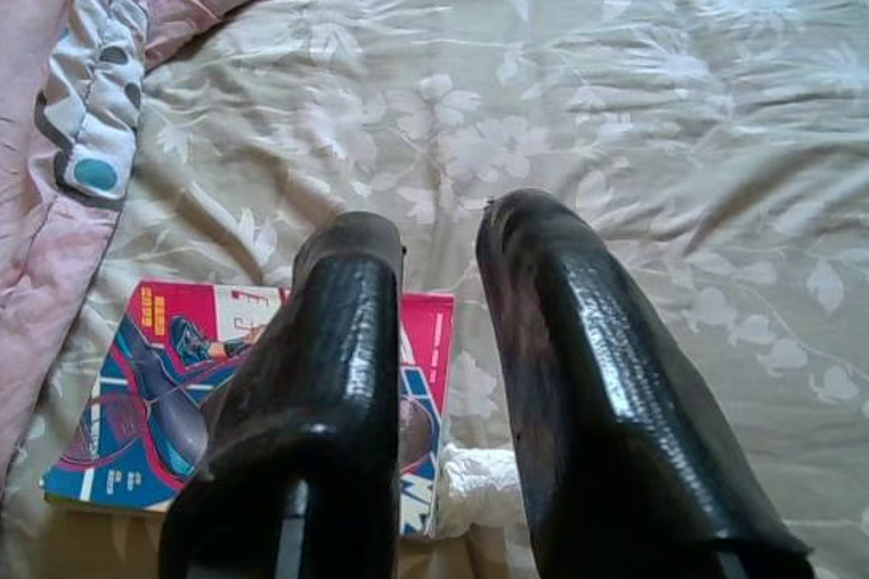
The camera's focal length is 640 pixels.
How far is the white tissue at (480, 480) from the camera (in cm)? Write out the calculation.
True size ≈ 3.8 cm
Endpoints: (479, 524), (482, 449)
Size in pixels = √((482 − 479)² + (524 − 449)²) = 75 px
Depth = focal length × true size ÷ size in pixels = 640 × 3.8 ÷ 75 = 32.4 cm
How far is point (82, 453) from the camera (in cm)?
35.3
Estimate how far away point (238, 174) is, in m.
0.48
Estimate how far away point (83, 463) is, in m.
0.35
